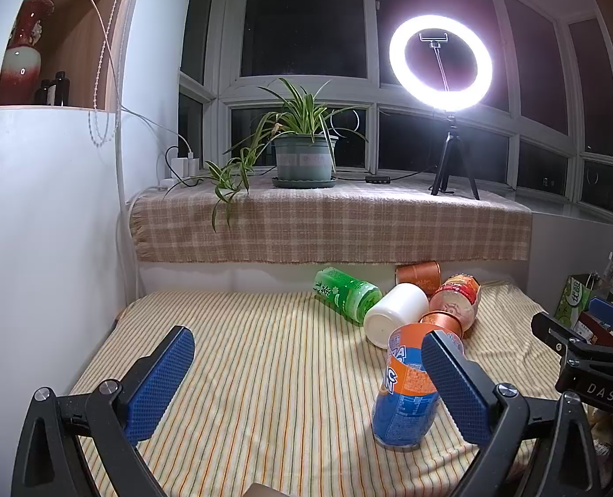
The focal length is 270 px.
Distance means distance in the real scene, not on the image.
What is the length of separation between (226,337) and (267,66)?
3.962ft

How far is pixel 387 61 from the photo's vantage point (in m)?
1.063

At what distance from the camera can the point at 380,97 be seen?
1.131 m

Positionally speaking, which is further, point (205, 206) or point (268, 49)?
point (268, 49)

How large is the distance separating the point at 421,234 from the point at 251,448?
48.4 centimetres

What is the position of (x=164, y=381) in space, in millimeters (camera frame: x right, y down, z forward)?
(-49, 45, 76)

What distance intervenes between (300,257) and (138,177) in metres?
0.417

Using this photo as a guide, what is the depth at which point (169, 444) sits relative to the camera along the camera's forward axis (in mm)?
207

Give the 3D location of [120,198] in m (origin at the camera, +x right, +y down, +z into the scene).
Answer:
(-0.390, -0.108, 0.472)

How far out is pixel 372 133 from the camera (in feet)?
3.916

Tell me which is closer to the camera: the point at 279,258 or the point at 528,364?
the point at 528,364

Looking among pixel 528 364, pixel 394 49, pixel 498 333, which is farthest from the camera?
pixel 394 49

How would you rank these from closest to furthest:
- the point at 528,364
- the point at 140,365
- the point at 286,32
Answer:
the point at 140,365, the point at 528,364, the point at 286,32

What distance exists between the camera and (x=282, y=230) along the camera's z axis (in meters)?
0.510

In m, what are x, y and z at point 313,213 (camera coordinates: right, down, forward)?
(0.012, -0.066, 0.504)

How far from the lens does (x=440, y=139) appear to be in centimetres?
122.5

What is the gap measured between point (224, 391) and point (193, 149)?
1.027 m

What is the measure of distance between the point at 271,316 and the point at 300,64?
45.81 inches

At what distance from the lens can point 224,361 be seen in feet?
1.138

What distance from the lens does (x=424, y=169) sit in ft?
4.200

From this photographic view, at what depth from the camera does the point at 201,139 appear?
1098mm

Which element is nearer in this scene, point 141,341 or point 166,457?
point 166,457

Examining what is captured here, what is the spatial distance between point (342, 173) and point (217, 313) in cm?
96.0
